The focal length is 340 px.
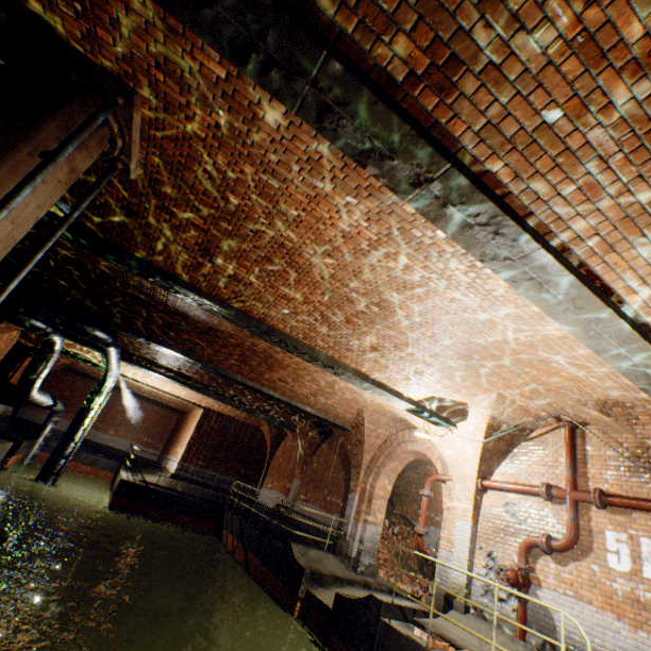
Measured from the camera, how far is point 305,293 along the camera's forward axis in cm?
611

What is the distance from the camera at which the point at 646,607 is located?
18.2 feet

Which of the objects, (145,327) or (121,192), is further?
(145,327)

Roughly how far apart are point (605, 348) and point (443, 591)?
22.7 ft

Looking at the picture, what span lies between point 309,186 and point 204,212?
1980mm

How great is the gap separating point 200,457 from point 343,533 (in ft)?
34.0

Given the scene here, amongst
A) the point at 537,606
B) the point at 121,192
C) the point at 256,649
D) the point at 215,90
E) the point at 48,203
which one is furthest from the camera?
the point at 256,649

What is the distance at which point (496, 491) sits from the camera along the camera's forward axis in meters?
8.49

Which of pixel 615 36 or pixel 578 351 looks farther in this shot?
pixel 578 351

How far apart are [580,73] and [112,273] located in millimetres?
8884

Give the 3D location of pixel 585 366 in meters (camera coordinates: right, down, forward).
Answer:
(4.00, 0.63, 5.18)

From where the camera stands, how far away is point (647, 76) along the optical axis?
224 cm

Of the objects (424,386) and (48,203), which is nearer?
(48,203)

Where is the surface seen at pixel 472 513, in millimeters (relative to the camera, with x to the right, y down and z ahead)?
(3708, 4717, 8541)

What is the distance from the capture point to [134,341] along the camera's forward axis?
516 inches

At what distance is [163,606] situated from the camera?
49.3 ft

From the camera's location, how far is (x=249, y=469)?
66.9 ft

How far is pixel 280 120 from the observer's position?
3.13 meters

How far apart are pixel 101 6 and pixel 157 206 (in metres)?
2.63

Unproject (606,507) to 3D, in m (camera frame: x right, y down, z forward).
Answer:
(5.45, 3.53, 6.54)

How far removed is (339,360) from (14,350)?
57.2 ft

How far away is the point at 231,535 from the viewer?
49.8 feet

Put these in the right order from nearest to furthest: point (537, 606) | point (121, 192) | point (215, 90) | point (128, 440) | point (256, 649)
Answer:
1. point (215, 90)
2. point (121, 192)
3. point (537, 606)
4. point (256, 649)
5. point (128, 440)
